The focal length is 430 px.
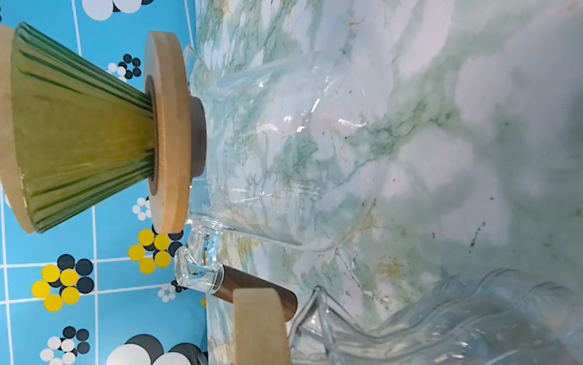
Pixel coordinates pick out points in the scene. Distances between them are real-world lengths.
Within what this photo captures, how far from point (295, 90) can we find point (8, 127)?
0.22 metres

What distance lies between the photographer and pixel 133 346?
727mm

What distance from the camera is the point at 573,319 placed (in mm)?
149

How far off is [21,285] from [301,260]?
55.3 cm

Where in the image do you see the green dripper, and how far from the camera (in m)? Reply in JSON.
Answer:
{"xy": [73, 142], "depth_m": 0.193}

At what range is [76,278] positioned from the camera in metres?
0.69

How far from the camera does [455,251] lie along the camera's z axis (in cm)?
19.9

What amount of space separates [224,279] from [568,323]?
0.585ft

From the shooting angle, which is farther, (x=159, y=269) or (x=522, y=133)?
(x=159, y=269)

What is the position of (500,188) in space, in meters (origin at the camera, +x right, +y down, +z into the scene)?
(0.082, 0.004, 0.180)

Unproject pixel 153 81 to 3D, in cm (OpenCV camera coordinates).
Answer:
(-6.9, -4.6, 21.7)

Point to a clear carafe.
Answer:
(272, 161)

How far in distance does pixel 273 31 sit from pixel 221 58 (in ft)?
0.56

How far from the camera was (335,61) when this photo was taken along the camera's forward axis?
299mm

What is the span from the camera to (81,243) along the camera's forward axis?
0.69m

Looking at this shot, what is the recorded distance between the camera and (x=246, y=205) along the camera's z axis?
0.47 m

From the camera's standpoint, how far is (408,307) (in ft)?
0.73

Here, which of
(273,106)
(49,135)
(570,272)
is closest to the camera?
(570,272)

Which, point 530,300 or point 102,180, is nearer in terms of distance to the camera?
point 530,300
